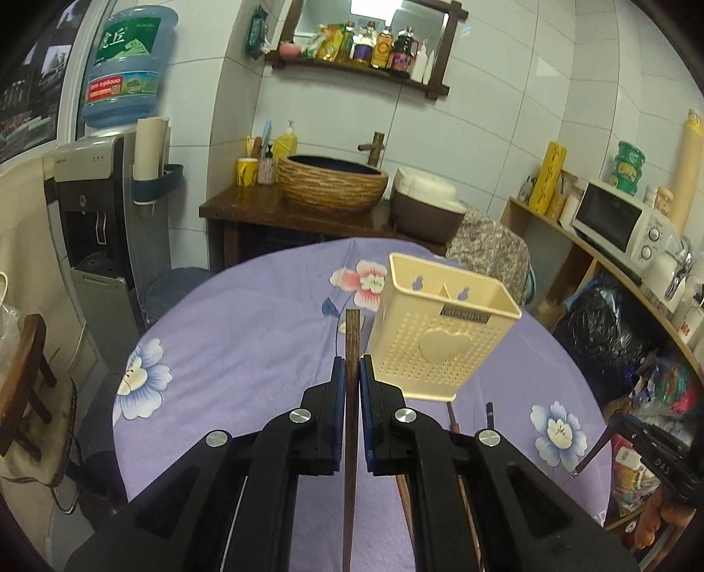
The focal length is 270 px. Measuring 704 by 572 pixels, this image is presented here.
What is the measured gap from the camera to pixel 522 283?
90.6 cm

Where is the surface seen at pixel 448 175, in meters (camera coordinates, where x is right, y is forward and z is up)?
(0.447, 1.123, 0.561)

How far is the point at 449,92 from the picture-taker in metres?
0.89

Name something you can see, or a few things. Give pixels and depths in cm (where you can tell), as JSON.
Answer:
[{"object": "cream utensil holder", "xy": [440, 342], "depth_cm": 26.0}, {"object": "water dispenser", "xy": [101, 229]}, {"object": "wooden stool", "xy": [27, 378]}, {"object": "microwave", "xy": [616, 224]}, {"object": "dark wooden chopstick", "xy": [350, 418]}, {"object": "basin counter", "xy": [253, 207], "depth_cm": 75.1}]

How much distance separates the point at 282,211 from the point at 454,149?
2.766ft

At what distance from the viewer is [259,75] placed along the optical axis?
790mm

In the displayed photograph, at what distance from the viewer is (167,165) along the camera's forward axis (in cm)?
63.0

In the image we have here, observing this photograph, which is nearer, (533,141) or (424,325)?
(424,325)

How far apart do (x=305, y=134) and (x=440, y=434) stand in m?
1.20

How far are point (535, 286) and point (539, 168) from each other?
0.65 metres

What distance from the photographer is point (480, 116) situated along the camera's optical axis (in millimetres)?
946

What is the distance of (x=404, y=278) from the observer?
11.53 inches

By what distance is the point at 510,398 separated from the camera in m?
0.34

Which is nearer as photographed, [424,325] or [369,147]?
[424,325]

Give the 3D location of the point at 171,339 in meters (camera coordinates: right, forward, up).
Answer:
(-0.236, 0.293, -0.059)

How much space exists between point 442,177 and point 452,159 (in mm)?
97

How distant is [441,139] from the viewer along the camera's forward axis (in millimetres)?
1024

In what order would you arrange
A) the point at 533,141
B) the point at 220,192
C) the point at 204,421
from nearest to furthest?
the point at 204,421 < the point at 220,192 < the point at 533,141
